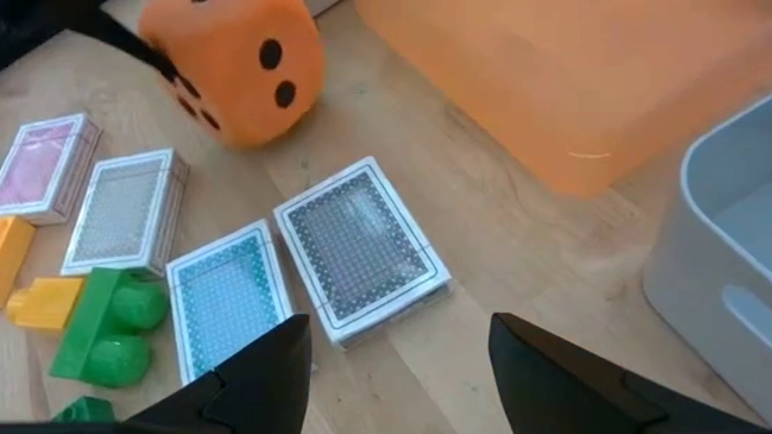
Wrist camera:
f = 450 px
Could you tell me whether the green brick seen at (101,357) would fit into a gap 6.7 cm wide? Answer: Yes
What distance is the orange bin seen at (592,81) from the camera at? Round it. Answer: Seen from the camera, the orange bin seen at (592,81) lies at a depth of 27 cm.
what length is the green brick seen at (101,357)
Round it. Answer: The physical length of the green brick seen at (101,357) comes to roughly 6 cm.
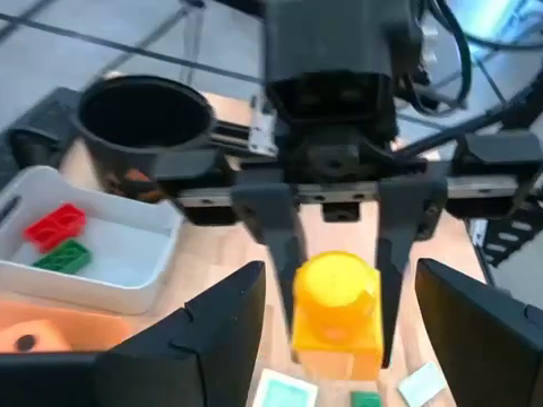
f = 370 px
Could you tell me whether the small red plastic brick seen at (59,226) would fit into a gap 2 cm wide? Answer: No
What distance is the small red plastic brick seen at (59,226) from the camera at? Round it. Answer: Seen from the camera, the small red plastic brick seen at (59,226) lies at a depth of 45 cm.
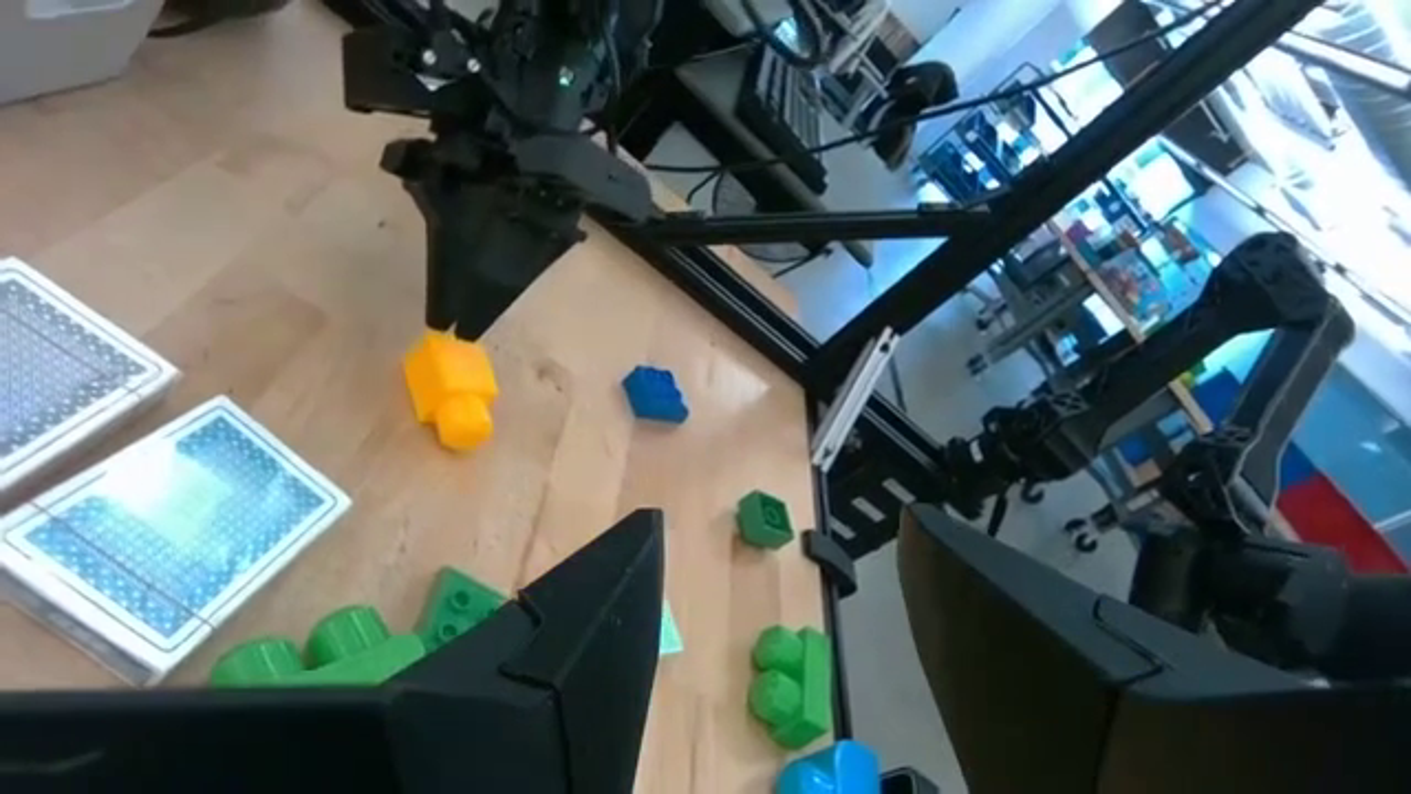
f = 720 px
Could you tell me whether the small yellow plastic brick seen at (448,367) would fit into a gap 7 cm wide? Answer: Yes
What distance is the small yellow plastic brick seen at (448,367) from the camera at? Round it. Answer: Seen from the camera, the small yellow plastic brick seen at (448,367) lies at a depth of 36 cm.
